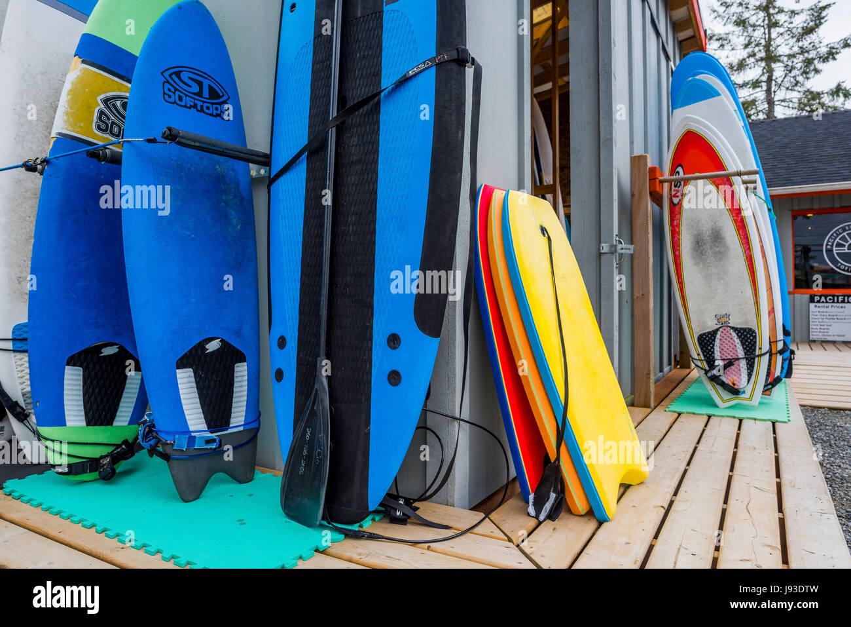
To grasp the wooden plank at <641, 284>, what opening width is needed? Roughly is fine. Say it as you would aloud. Ten centimetres
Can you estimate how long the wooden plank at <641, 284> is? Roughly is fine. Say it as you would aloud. One hundred forty centimetres
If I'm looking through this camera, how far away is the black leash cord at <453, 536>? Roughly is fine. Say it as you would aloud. One hundred forty-nine centimetres
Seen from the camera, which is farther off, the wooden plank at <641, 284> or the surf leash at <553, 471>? The wooden plank
